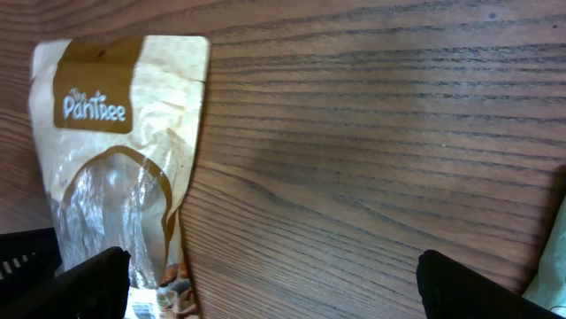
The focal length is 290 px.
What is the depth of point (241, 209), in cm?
19.2
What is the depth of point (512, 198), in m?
0.137
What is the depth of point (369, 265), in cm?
16.8
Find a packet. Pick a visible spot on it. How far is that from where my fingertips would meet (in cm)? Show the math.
Where the fingertips would meet: pixel (279, 263), depth ≈ 9.5 cm
Packet: pixel (117, 92), depth ≈ 17.8 cm
Forward = object depth − fingertip depth = 17.8 − 9.5 = 8.3 cm
Right of the fingertips ≈ -10.2 cm
Down from the fingertips ≈ -7.6 cm
Distance = √(forward² + right² + down²) = √(8.3² + (-10.2)² + (-7.6)²) = 15.2 cm
